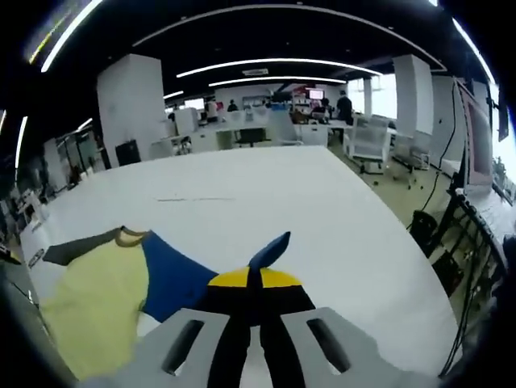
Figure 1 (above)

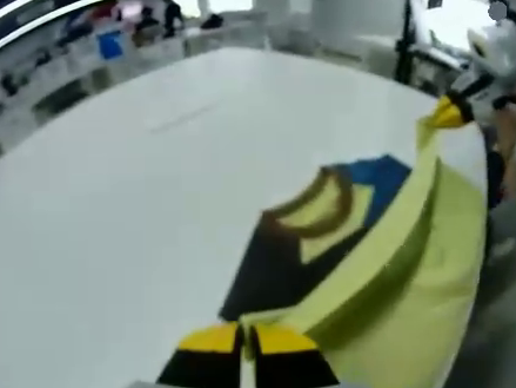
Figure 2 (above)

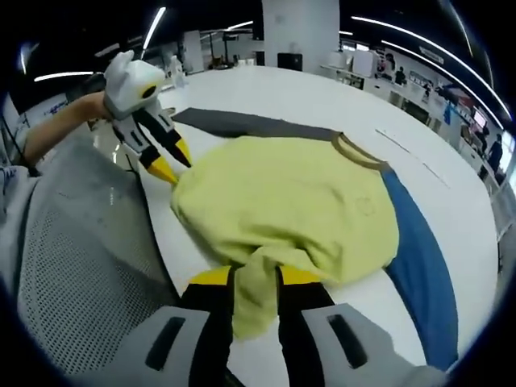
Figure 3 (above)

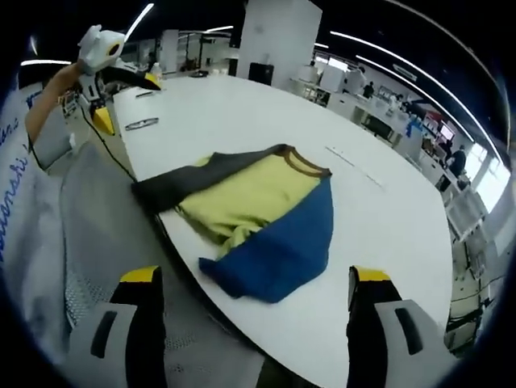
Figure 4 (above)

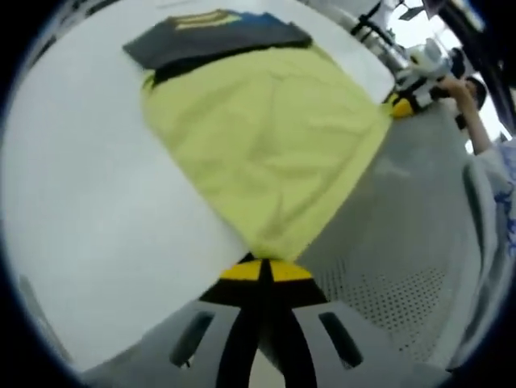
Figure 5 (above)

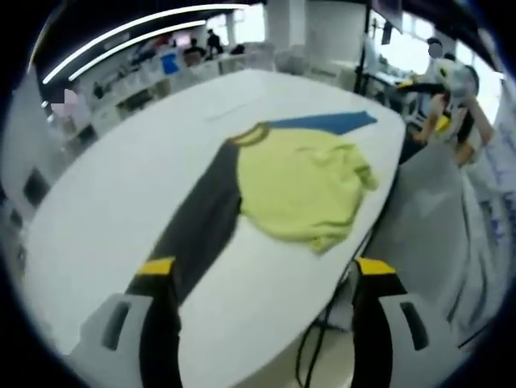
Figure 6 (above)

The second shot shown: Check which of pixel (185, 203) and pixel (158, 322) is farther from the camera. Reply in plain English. Between pixel (185, 203) and pixel (158, 322), the object deeper in the scene is pixel (185, 203).
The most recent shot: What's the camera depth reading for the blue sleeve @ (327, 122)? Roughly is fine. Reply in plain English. The camera depth at the blue sleeve @ (327, 122) is 0.5 metres.
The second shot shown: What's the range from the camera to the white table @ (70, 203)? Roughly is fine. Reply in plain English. The estimated depth of the white table @ (70, 203) from the camera is 0.3 metres.
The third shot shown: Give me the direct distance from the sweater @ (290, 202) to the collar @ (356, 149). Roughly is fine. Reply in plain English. The distance from the sweater @ (290, 202) to the collar @ (356, 149) is 0.2 metres.
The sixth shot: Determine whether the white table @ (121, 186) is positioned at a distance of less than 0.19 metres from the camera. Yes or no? No
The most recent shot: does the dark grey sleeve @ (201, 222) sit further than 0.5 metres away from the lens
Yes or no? No
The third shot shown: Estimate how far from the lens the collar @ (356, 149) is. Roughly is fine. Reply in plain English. The z-distance from the camera to the collar @ (356, 149) is 0.3 metres.
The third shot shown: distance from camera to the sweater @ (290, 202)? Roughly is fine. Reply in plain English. The sweater @ (290, 202) sits 0.2 metres from the camera.
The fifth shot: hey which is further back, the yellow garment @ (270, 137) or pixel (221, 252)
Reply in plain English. Of the yellow garment @ (270, 137) and pixel (221, 252), the camera is farther from the yellow garment @ (270, 137).
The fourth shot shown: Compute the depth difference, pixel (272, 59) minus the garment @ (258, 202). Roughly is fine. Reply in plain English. The offset in depth of pixel (272, 59) relative to the garment @ (258, 202) is 1.9 metres.
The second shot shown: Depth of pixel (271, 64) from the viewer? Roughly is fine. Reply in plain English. From the lens, pixel (271, 64) is about 0.8 metres away.
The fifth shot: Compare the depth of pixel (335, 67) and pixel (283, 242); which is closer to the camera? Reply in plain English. Looking at pixel (335, 67) and pixel (283, 242), the camera sits closer to pixel (283, 242).
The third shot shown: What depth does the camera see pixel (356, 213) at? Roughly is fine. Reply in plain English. The distance from the camera to pixel (356, 213) comes out to 0.2 metres.
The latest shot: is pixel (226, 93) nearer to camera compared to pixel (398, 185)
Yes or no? No
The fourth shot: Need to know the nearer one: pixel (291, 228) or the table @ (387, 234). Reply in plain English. Depth-wise, of pixel (291, 228) and the table @ (387, 234), the nearer is pixel (291, 228).
